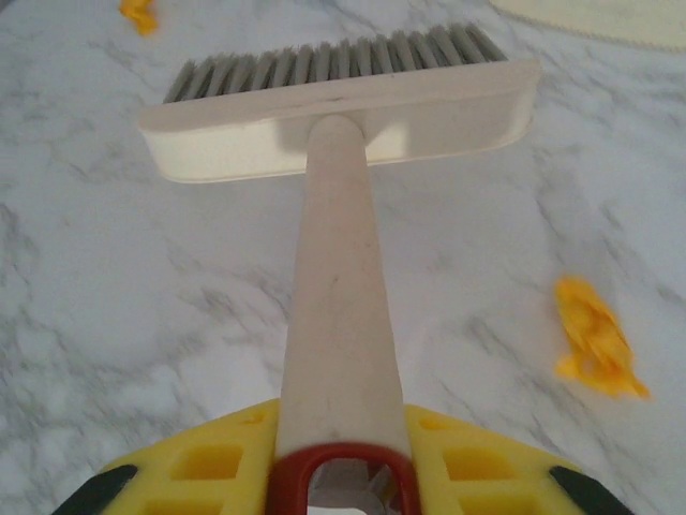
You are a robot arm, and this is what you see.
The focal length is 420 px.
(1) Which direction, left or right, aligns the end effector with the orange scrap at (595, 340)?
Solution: From what I can see, right.
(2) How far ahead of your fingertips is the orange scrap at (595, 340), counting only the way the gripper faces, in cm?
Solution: Something like 8.5 centimeters.
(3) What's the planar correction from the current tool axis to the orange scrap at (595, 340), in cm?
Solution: Go 11.0 centimeters right and 3.7 centimeters down.
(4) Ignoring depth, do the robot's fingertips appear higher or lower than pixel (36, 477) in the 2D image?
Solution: In the 2D image, the robot's fingertips appear higher than pixel (36, 477).
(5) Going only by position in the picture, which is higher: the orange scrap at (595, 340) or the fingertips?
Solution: The orange scrap at (595, 340) is higher in the picture.
